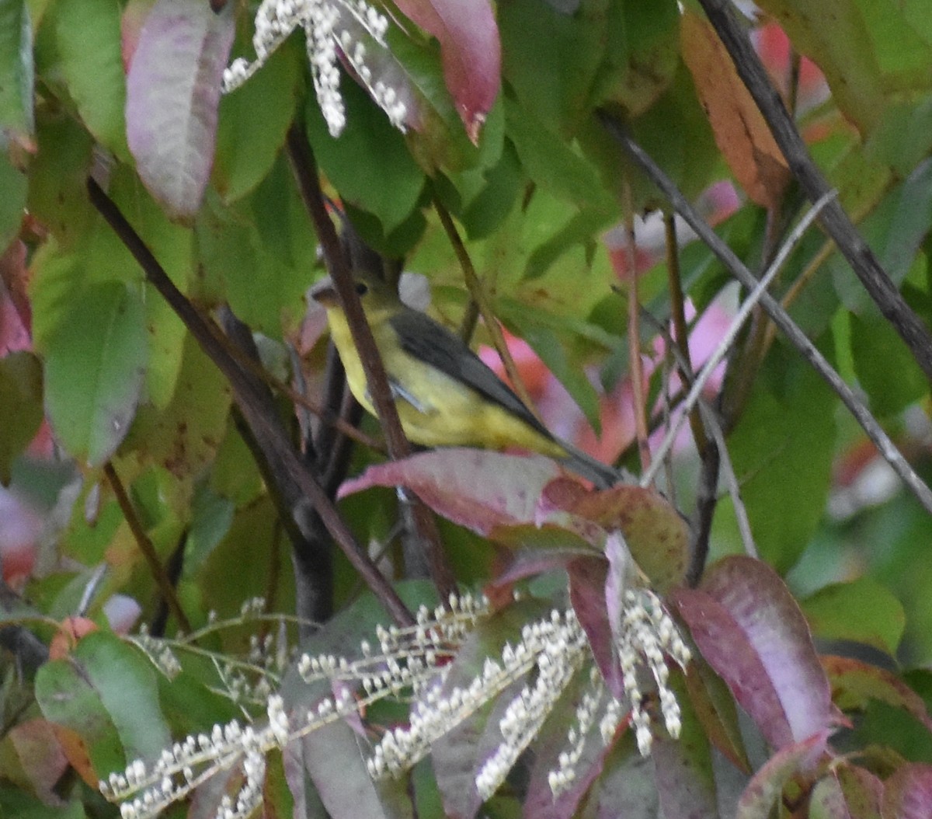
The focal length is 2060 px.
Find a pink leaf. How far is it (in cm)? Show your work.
Position in the image: (466, 485)
Opposite edges: (346, 482), (542, 489)
Size in the image = √((542 - 346)² + (489 - 482)²) = 196 px
Real size ≈ 7.2 cm
Distance from the camera = focal length × real size / size in the image = 2060 × 7.2 / 196 = 75.7 cm
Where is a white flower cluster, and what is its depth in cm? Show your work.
Position in the image: (439, 701)
Opposite edges: (99, 785), (686, 649)
Size in the image = √((686 - 99)² + (785 - 649)²) = 603 px
Real size ≈ 23.1 cm
Distance from the camera = focal length × real size / size in the image = 2060 × 23.1 / 603 = 78.9 cm
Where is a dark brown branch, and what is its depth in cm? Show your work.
Position in the image: (365, 347)
Opposite edges: (290, 127), (447, 597)
Size in the image = √((447 - 290)² + (597 - 127)²) = 496 px
Real size ≈ 22.5 cm
Distance from the camera = focal length × real size / size in the image = 2060 × 22.5 / 496 = 93.4 cm
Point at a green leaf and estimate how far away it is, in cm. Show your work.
Position in the image: (786, 461)
Opposite edges: (777, 568), (797, 363)
Size in the image = √((797 - 777)² + (568 - 363)²) = 206 px
Real size ≈ 11.1 cm
Distance from the camera = focal length × real size / size in the image = 2060 × 11.1 / 206 = 111.0 cm
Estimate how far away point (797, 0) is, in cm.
89.8
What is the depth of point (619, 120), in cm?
102.6
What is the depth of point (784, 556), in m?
1.091
